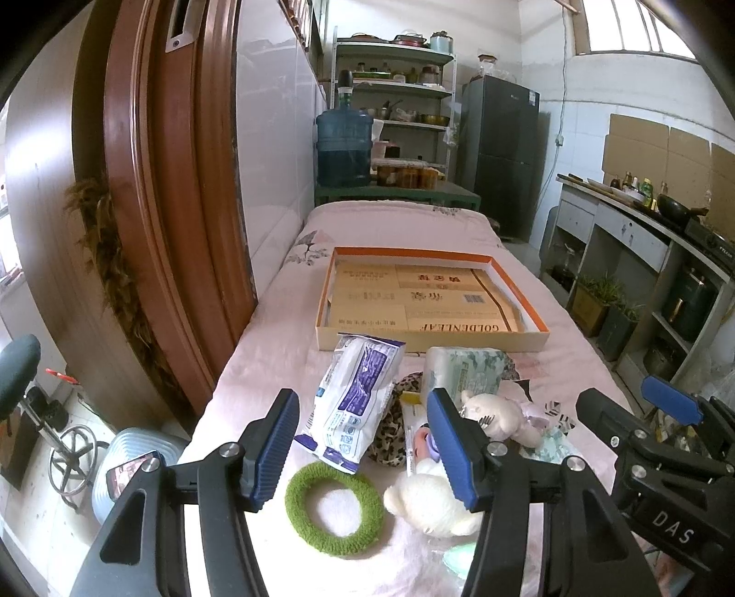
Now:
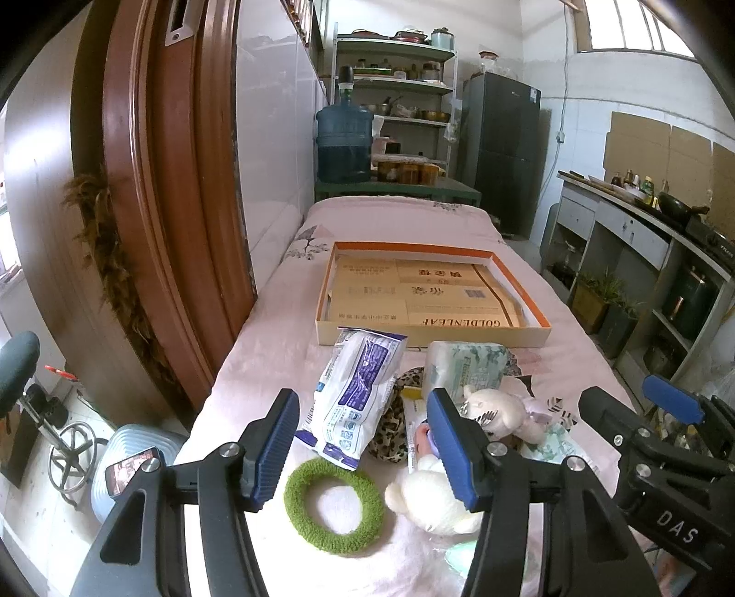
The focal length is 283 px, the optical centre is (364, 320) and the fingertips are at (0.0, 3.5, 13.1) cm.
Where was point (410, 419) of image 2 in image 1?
[409, 423]
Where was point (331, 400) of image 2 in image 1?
[331, 405]
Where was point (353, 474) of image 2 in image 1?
[352, 478]
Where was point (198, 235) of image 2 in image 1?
[199, 242]
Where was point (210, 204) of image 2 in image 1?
[210, 210]
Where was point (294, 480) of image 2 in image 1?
[295, 484]
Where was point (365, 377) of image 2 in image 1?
[365, 382]
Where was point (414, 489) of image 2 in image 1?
[413, 492]
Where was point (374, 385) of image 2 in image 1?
[373, 391]
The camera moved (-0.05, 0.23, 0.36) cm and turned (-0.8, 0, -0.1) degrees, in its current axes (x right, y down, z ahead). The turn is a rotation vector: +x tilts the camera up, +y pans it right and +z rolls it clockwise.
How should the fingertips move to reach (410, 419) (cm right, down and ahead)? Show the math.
In image 1: (409, 423)
Lens distortion: small
With the camera's turn undone = (409, 423) rotated by (0.8, 0, 0.1) degrees = (409, 419)
Disparity in x = 409 - 410 = -1 px, too small to triangulate
Estimated depth ~ 22.0 cm
Right of the camera ~ 3.8 cm
Down from the camera ~ 8.0 cm
From the fingertips = (right, down, depth) - fingertips = (3.8, 8.0, 22.0) - (0.0, 3.5, 13.1) = (3.8, 4.5, 8.9) cm
Is that point where the fingertips would close? no
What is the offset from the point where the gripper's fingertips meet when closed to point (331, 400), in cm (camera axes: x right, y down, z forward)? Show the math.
In image 1: (331, 405)
Lens distortion: small
With the camera's turn undone = (331, 405) rotated by (0.8, 0, 0.1) degrees = (331, 401)
Disparity in y = 401 - 400 = 1 px, too small to triangulate
Estimated depth ~ 20.5 cm
Right of the camera ~ -2.4 cm
Down from the camera ~ 6.0 cm
From the fingertips = (right, down, depth) - fingertips = (-2.4, 6.0, 20.5) - (0.0, 3.5, 13.1) = (-2.4, 2.5, 7.4) cm
Is that point where the fingertips would close? no
